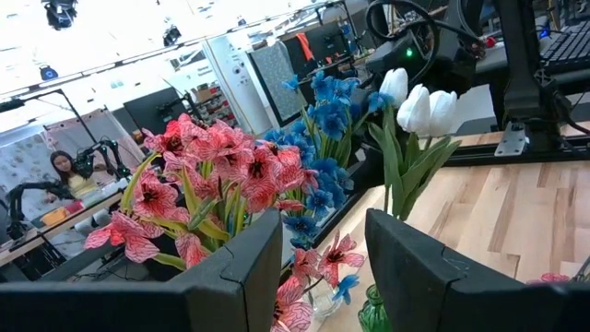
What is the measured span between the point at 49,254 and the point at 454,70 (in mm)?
3053

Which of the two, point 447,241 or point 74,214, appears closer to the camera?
point 447,241

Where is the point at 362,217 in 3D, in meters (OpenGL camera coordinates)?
(0.149, -0.111, -0.685)

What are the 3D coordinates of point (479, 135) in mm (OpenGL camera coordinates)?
(487, 90, -793)

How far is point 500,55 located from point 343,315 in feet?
2.894

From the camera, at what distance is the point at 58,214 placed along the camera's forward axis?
2.319 meters

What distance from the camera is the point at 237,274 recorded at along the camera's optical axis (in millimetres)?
61

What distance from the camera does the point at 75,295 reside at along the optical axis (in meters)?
0.035

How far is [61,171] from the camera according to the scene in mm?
2556

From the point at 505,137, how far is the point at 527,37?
24.5cm

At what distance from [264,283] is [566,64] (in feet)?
3.428

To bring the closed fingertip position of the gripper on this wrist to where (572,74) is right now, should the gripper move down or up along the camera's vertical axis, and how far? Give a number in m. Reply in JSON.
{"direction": "up", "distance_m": 0.263}

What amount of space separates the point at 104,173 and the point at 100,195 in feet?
0.952

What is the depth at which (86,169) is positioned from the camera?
2.607 metres

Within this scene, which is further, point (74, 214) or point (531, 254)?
point (74, 214)

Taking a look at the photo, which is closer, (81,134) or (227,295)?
(227,295)

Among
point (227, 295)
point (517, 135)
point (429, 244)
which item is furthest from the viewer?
point (517, 135)

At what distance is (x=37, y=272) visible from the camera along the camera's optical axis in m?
2.267

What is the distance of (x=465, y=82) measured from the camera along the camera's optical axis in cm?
42.1

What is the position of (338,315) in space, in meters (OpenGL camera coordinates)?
(0.064, -0.230, -0.465)

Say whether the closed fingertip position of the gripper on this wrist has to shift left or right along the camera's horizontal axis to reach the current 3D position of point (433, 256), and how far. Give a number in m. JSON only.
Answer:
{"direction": "right", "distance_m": 0.021}

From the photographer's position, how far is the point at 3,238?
226.9 cm

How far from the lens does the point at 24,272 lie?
2199mm

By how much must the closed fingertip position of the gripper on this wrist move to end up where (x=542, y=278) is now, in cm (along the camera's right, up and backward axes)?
(31.0, -12.5, -27.6)

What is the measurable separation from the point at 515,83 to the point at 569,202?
0.234 m

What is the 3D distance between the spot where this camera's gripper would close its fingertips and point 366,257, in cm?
48.6

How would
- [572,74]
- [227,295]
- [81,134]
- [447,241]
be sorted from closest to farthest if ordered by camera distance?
[227,295] → [447,241] → [572,74] → [81,134]
